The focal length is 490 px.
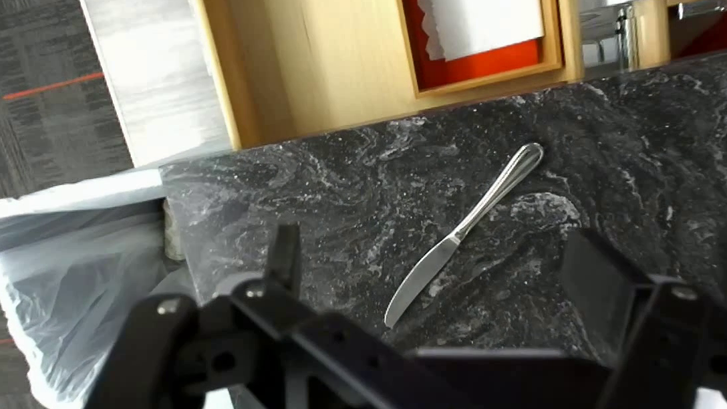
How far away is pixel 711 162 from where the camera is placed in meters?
0.434

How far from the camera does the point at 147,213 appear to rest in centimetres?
109.9

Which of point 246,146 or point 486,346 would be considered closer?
point 486,346

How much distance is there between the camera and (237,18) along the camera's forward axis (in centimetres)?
58.8

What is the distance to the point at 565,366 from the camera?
0.316ft

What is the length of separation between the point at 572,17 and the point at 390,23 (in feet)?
0.638

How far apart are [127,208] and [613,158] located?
940mm

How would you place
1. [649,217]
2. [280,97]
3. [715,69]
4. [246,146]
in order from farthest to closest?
[280,97] → [246,146] → [649,217] → [715,69]

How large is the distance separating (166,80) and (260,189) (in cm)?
103.4

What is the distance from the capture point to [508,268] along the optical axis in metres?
0.480

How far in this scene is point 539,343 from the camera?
50.0 centimetres

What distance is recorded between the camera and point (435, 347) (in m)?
0.514

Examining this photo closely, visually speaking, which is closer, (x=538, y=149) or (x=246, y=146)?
(x=538, y=149)

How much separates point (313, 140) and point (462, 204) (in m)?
0.154

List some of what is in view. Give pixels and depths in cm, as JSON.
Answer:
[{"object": "knife", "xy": [427, 270], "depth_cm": 48.6}, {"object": "light-wood drawer", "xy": [312, 41], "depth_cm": 58.7}, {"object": "lined bin", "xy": [79, 288], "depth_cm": 86.9}]

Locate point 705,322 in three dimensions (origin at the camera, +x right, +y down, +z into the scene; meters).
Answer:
(0.072, 0.025, 0.108)

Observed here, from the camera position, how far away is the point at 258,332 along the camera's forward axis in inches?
4.14

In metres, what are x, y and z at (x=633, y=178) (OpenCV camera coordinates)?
(0.237, -0.023, 0.444)
